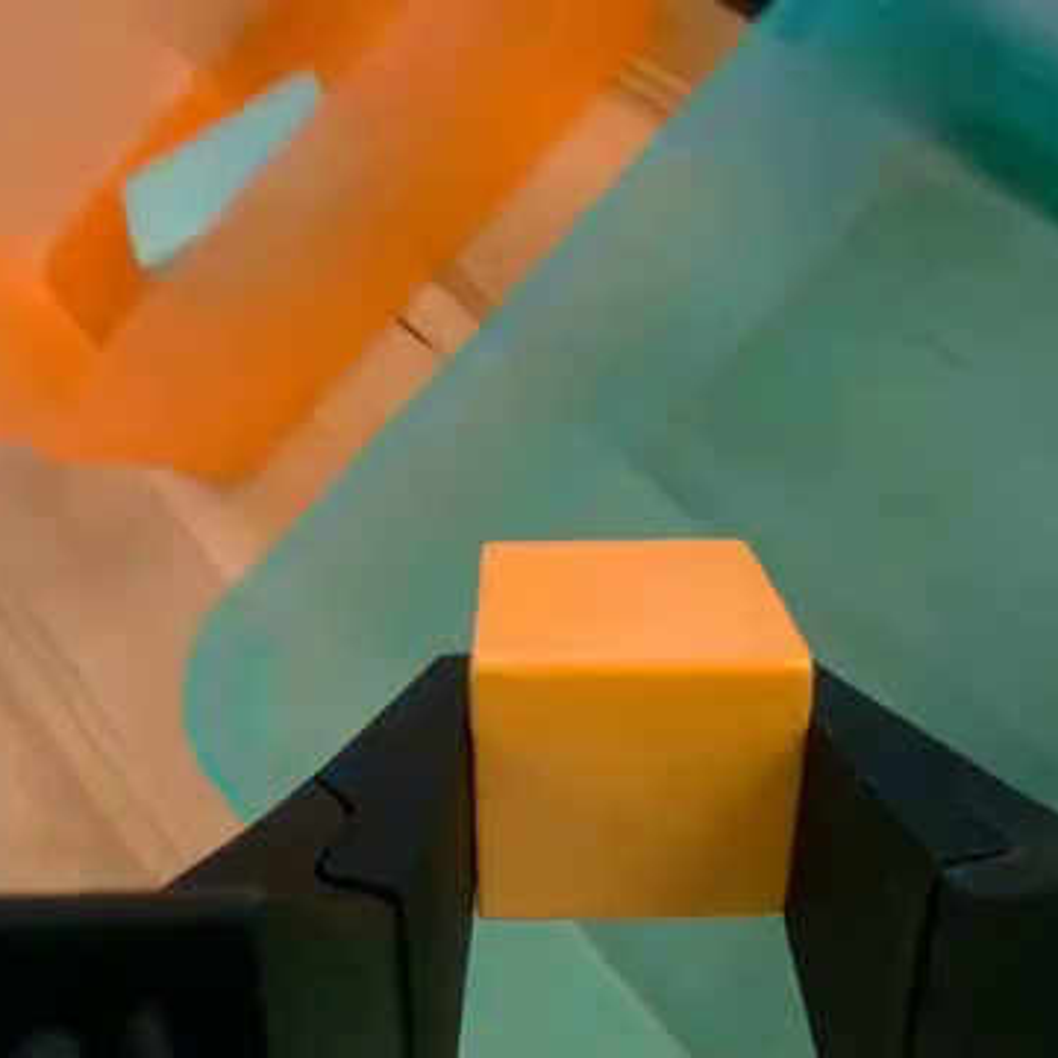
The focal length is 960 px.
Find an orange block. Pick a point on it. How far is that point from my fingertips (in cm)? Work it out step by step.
Where the fingertips would meet: at (614, 693), depth ~ 10.9 cm
Orange block: at (642, 677), depth ~ 8.3 cm
Forward = object depth - fingertip depth = 8.3 - 10.9 = -2.6 cm
Right of the fingertips ~ 0.0 cm
Down from the fingertips ~ -0.6 cm
Straight-line distance = sqrt(forward**2 + right**2 + down**2) = sqrt((-2.6)**2 + 0.0**2 + (-0.6)**2) = 2.7 cm
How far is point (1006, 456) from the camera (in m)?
0.190
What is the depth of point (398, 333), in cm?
24.3
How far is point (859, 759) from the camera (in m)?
0.077
